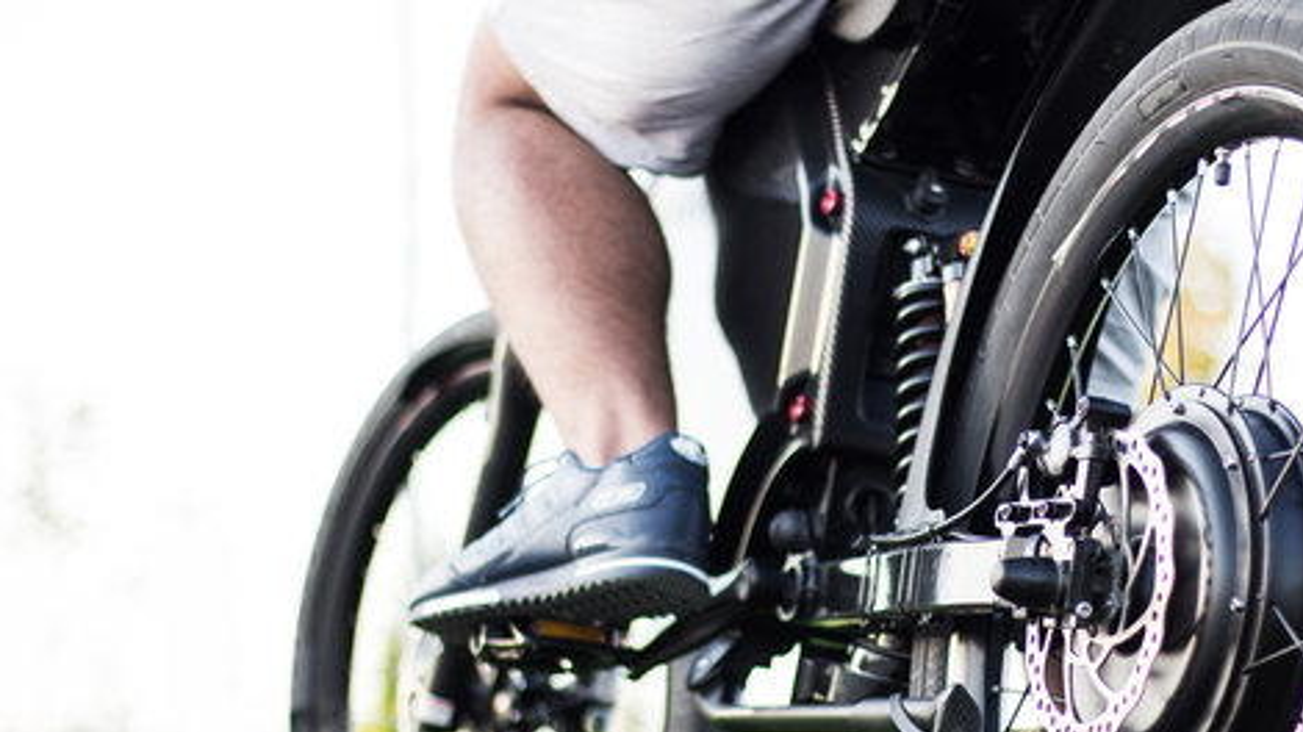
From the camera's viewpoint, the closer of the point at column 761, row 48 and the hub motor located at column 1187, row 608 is the hub motor located at column 1187, row 608.
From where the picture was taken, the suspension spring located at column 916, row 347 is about 192 cm away.
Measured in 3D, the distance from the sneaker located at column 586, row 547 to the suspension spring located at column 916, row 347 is 29 cm.
